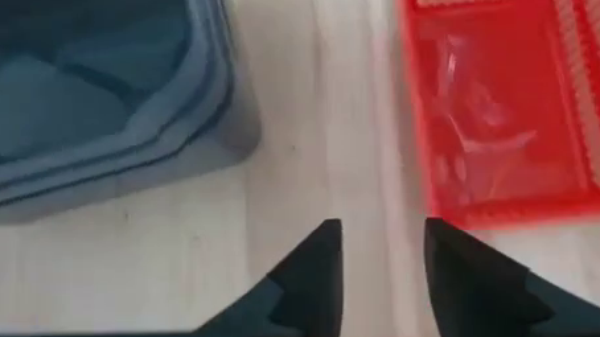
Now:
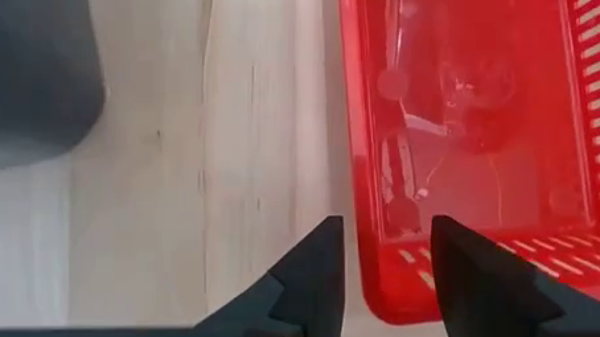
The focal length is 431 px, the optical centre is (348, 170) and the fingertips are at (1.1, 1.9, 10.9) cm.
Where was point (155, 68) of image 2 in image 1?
[290, 107]
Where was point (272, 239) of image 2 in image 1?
[369, 213]
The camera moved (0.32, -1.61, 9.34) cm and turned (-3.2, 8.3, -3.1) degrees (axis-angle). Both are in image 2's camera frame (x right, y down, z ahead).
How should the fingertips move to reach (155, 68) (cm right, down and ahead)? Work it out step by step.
Match in image 1: (290, 107)
Lens distortion: small
With the camera's turn undone = (290, 107) rotated by (3.2, -8.3, 3.1) degrees = (228, 75)
Parallax in x = 228 - 155 = 73 px
Pixels from centre = 228 - 348 = -120 px
Depth = (focal length * move right - pixels from centre * move ahead) / parallax = (431 * 0.32 - (-120) * 9.34) / 73 = (137.92 - (-1120.8)) / 73 = 1258.72 / 73 = 17.2 cm
Right of the camera = (x - centre x) * depth / focal length = (155 - 348) * 17.2 / 431 = -7.7 cm
Down from the camera = (y - centre y) * depth / focal length = (68 - 170) * 17.2 / 431 = -4.1 cm
From the fingertips = (right, down, depth) - fingertips = (-7.7, -4.1, 17.2) - (1.1, 1.9, 10.9) = (-8.8, -6.0, 6.3) cm
Between the fingers? no
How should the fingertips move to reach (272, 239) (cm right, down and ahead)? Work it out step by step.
Match in image 1: (369, 213)
Lens distortion: small
With the camera's turn undone = (369, 213) rotated by (3.2, -8.3, 3.1) degrees = (305, 188)
Parallax in y = 188 - 239 = -51 px
Pixels from centre = 188 - 170 = 18 px
Depth = (focal length * move down - pixels from centre * move ahead) / parallax = (431 * (-1.61) - 18 * 9.34) / (-51) = (-693.91 - 168.12) / (-51) = -862.03 / (-51) = 16.9 cm
Right of the camera = (x - centre x) * depth / focal length = (272 - 348) * 16.9 / 431 = -3.0 cm
Down from the camera = (y - centre y) * depth / focal length = (239 - 170) * 16.9 / 431 = 2.7 cm
From the fingertips = (right, down, depth) - fingertips = (-3.0, 2.7, 16.9) - (1.1, 1.9, 10.9) = (-4.1, 0.8, 6.0) cm
Between the fingers? no
